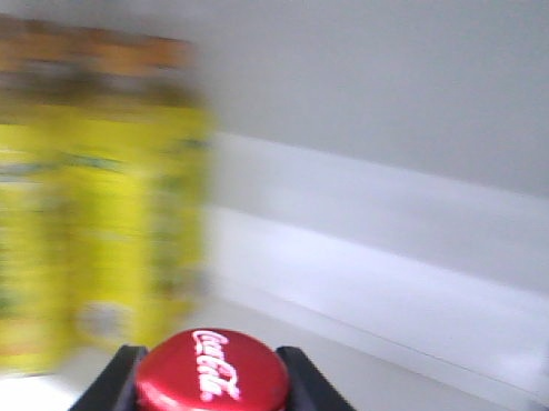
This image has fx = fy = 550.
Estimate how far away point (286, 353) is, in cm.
10.5
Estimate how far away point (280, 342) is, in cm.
46.2
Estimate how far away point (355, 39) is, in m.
0.38
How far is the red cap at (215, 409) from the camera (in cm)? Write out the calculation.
True span ≈ 2.1 cm
Endpoints: (140, 409), (283, 409)
Span in the image = 283 − 140 = 143 px
Distance = focal length × true span / span in the image = 550 × 2.1 / 143 = 8.1 cm
